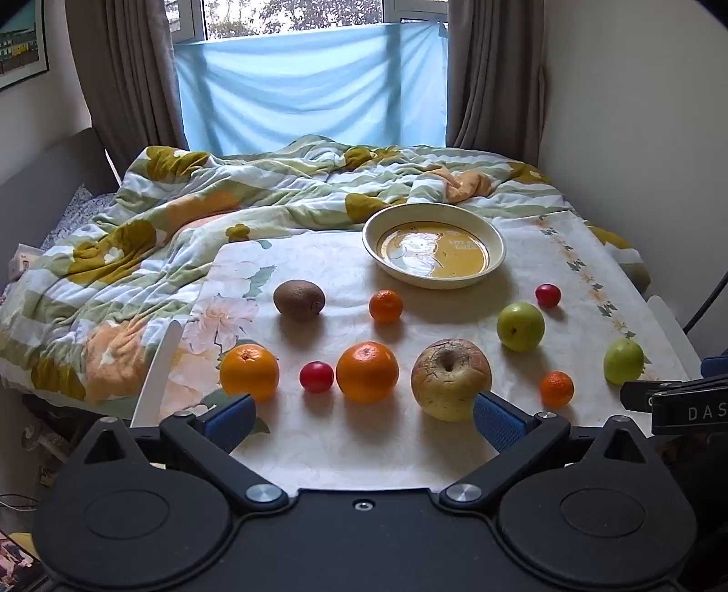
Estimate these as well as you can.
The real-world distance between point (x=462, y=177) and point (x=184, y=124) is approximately 134.0 cm.
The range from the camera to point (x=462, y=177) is 103.5 cm.
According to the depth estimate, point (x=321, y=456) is 27.6 cm from the camera.
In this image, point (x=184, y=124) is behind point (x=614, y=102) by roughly 58.1 cm.
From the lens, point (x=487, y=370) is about 26.8 cm away.
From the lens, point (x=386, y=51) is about 120.7 cm away.
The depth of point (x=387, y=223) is 50.2 cm.
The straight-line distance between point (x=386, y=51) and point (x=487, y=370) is 157.9 cm.
